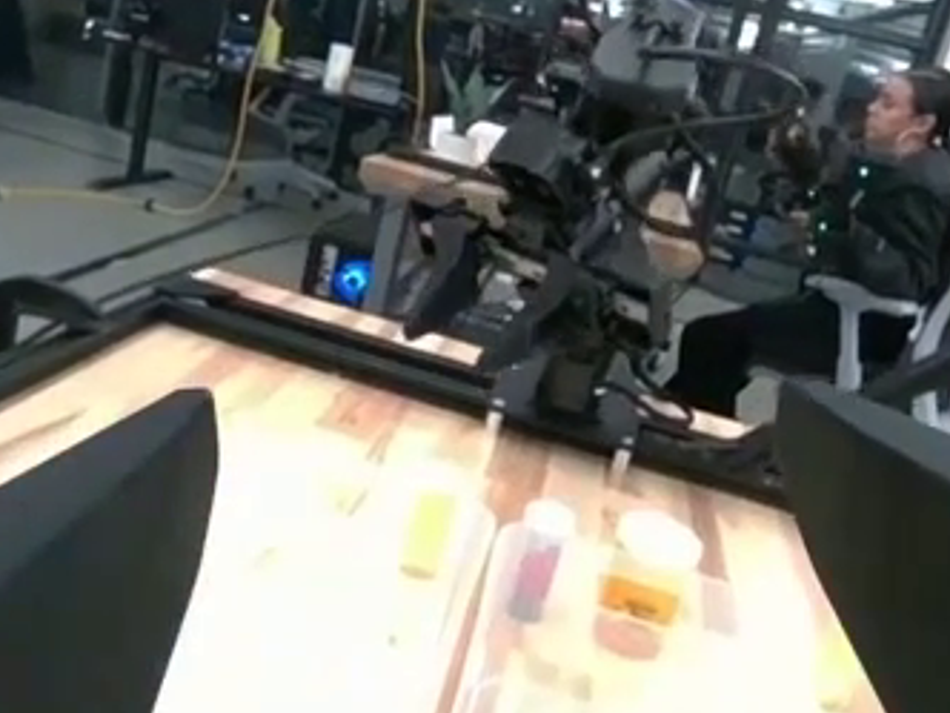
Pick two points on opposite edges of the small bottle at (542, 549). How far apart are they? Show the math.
Actual size ≈ 7.0 cm
Endpoints: (524, 622), (554, 503)
Apparent size = √((554 - 524)² + (622 - 503)²) = 123 px
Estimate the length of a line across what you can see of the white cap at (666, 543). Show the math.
Actual size ≈ 4.4 cm
Endpoints: (622, 522), (699, 560)
Apparent size = √((699 - 622)² + (560 - 522)²) = 86 px
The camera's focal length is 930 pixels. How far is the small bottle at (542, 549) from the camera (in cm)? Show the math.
Distance = focal length × actual size / apparent size = 930 × 7.0 / 123 = 52.9 cm
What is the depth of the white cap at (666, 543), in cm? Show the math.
Distance = focal length × actual size / apparent size = 930 × 4.4 / 86 = 47.6 cm
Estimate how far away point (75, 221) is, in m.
3.984
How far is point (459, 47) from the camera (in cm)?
417.6
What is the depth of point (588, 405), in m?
0.778
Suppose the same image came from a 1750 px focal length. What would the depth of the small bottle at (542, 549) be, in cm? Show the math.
Distance = focal length × actual size / apparent size = 1750 × 7.0 / 123 = 99.6 cm
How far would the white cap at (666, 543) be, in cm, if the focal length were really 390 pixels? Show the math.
Distance = focal length × actual size / apparent size = 390 × 4.4 / 86 = 20.0 cm
